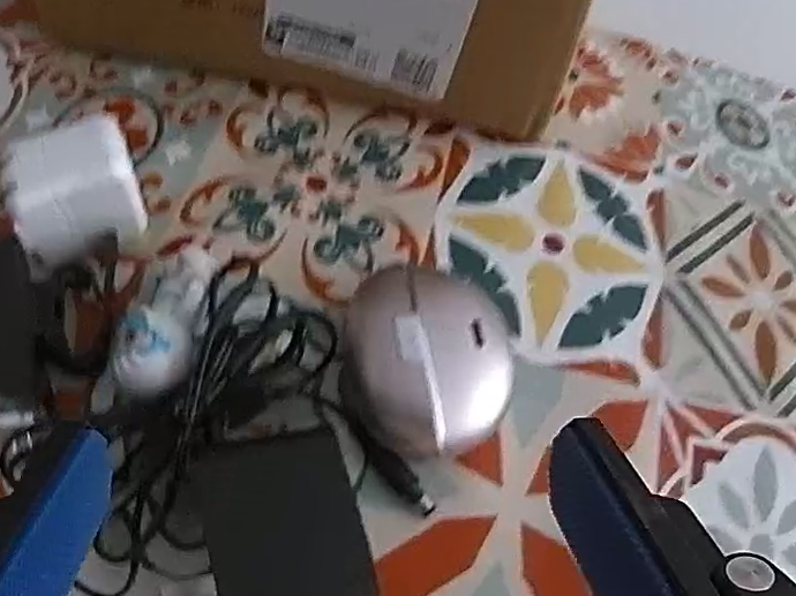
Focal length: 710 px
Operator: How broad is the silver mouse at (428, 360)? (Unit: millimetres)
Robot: 51 mm
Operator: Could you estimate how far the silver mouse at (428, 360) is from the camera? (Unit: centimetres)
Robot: 19.7 cm
